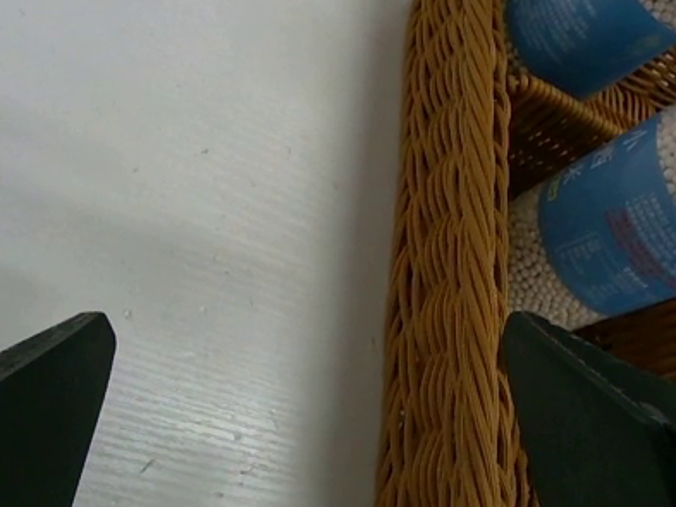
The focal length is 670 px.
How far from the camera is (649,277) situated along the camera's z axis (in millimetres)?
220

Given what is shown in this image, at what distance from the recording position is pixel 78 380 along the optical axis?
13.2 centimetres

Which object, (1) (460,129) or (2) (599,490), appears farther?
(1) (460,129)

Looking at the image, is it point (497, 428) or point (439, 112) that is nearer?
point (497, 428)

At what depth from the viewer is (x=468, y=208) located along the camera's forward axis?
213mm

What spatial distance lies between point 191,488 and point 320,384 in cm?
5.6

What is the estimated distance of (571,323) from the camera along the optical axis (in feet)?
0.84

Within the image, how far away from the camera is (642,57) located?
0.26 metres

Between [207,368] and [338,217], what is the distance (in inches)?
3.22

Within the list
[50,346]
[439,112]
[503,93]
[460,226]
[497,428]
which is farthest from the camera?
[439,112]

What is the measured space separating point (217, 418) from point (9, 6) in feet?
0.51

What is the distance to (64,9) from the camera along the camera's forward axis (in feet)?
0.77

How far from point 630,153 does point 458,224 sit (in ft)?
0.19

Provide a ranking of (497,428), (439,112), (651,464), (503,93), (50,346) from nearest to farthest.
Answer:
(651,464)
(50,346)
(497,428)
(503,93)
(439,112)

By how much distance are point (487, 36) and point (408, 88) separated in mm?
56

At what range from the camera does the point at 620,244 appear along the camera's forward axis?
219 mm

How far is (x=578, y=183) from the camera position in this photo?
23.2cm

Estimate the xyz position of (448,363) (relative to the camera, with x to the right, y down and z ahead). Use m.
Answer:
(0.034, 0.034, 0.210)

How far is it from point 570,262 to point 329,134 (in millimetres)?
107

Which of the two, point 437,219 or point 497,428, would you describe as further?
point 437,219

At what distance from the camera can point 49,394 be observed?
0.12m

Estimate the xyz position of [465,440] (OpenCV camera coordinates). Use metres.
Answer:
(0.034, 0.050, 0.180)

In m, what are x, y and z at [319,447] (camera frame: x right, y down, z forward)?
(-0.006, 0.064, 0.220)
